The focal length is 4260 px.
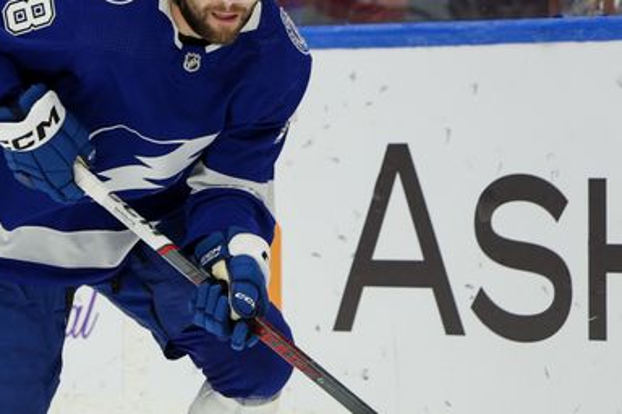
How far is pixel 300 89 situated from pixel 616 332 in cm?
125

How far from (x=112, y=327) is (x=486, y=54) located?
49.7 inches

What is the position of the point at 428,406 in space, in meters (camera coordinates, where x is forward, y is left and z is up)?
(7.83, -0.22, -0.37)

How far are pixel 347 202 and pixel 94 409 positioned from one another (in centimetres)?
89

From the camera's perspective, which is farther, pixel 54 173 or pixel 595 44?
pixel 595 44

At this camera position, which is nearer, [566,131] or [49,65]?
[49,65]

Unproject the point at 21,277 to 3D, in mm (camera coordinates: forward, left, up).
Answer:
(6486, 440, -107)

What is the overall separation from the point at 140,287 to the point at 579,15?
145 centimetres

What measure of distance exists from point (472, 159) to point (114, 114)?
166 cm

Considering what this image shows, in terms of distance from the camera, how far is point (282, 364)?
21.7 feet

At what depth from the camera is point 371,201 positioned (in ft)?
26.3

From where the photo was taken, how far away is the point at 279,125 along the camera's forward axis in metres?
6.41

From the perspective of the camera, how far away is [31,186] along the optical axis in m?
6.13

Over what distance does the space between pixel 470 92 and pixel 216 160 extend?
1454mm

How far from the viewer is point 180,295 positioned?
21.4 ft

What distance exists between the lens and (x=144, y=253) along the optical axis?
6.62 m

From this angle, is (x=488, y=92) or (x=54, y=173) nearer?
(x=54, y=173)

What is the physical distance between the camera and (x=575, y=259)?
751cm

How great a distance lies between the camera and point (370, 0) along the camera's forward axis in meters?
8.38

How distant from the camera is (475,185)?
25.5ft

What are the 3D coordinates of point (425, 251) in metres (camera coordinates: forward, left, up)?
(7.86, -0.21, -0.08)
